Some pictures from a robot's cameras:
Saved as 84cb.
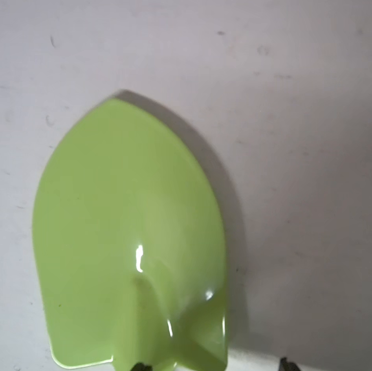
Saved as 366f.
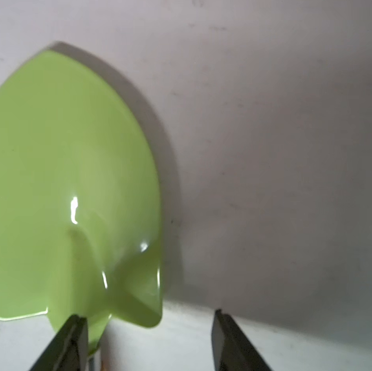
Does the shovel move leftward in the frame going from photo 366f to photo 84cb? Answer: no
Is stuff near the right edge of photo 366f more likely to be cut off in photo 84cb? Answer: yes
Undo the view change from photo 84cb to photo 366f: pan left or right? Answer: left
